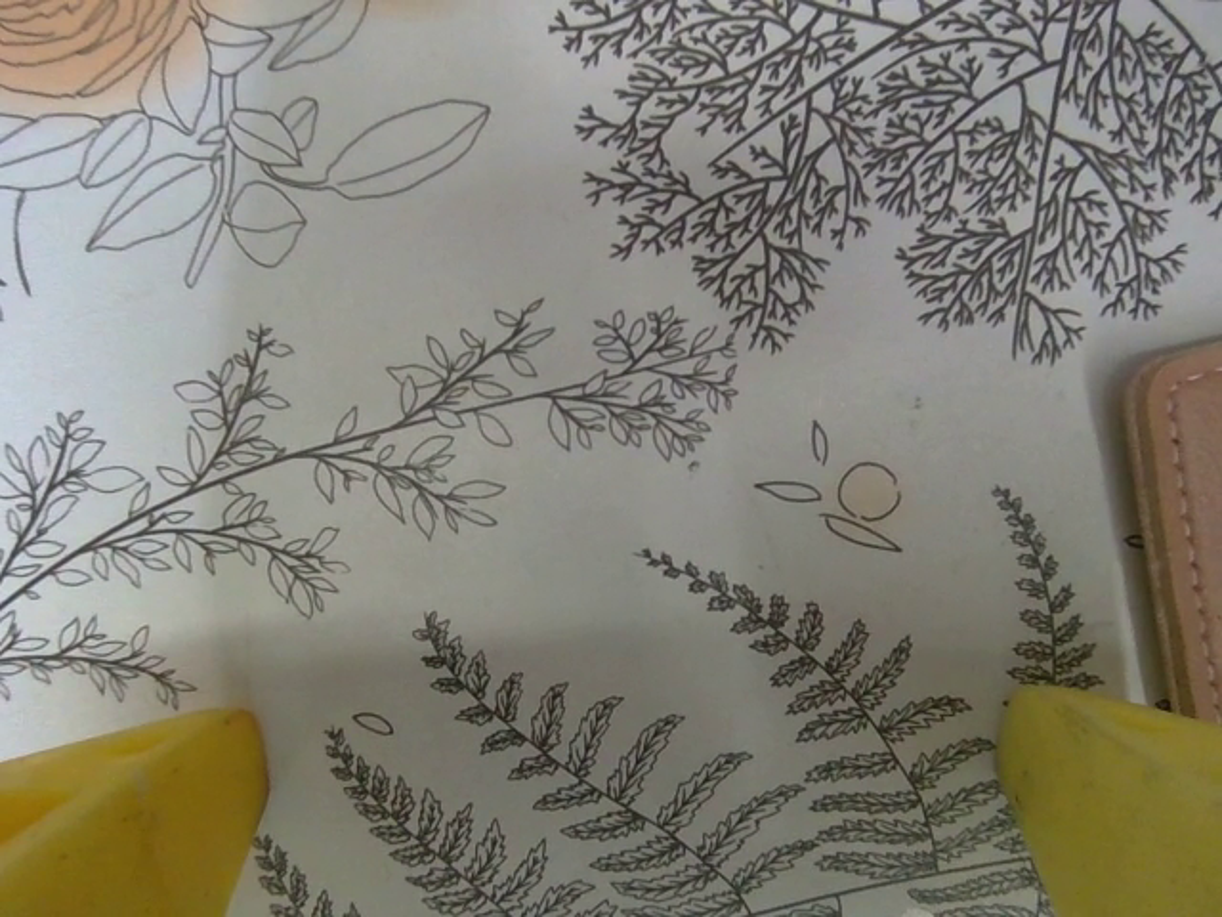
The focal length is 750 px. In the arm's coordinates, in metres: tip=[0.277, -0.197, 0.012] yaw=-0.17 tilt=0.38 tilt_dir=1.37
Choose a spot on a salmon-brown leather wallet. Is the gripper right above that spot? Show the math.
Salmon-brown leather wallet: pixel (1173, 409)
Where the gripper would land: (631, 732)
Error right in the image ~ 0.064 m
Error up in the image ~ 0.039 m
Image right, in the arm's axes = (cos(yaw), sin(yaw)) = (cos(-0.17), sin(-0.17)) = (0.986, -0.169)
Image up, in the arm's axes = (-sin(yaw), cos(yaw)) = (0.169, 0.986)
Move = error right * image right + error up * image up = 0.064 * (0.986, -0.169) + 0.039 * (0.169, 0.986) = (0.070, 0.028) m
Goal = tip + move = (0.277, -0.197) + (0.070, 0.028) = (0.347, -0.169) m
Length of the move = sqrt(0.070**2 + 0.028**2) = 0.075 m
Lined up (within 0.02 m)? 0.075 >= 0.02, so no
